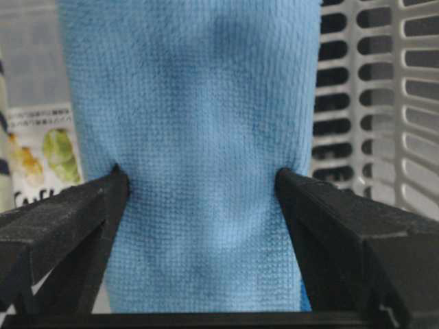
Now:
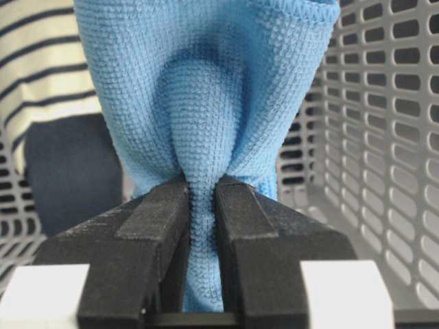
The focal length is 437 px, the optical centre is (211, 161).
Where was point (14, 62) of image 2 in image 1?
out of view
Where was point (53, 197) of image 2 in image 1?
out of view
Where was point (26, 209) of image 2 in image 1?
out of view
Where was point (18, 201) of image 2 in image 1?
out of view
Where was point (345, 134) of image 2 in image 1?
out of view
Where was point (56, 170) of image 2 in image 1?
out of view
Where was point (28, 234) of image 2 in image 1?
out of view
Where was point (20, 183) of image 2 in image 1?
out of view
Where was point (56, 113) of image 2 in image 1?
out of view
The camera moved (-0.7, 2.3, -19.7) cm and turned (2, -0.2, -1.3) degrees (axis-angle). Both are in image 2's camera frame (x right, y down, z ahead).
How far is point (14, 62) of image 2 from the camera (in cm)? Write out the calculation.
Match in image 1: out of view, so can't triangulate
Depth ≈ 36.1 cm
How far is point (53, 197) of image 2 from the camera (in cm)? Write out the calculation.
Match in image 1: out of view, so can't triangulate
Depth ≈ 38.9 cm
